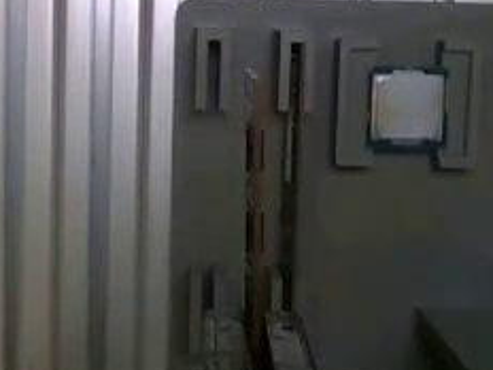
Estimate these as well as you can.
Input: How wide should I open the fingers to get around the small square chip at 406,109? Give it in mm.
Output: 33 mm
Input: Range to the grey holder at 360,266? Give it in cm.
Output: 39.2 cm
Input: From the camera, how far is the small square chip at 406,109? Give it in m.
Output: 0.373 m
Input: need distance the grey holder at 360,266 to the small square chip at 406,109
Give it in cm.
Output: 7.8 cm
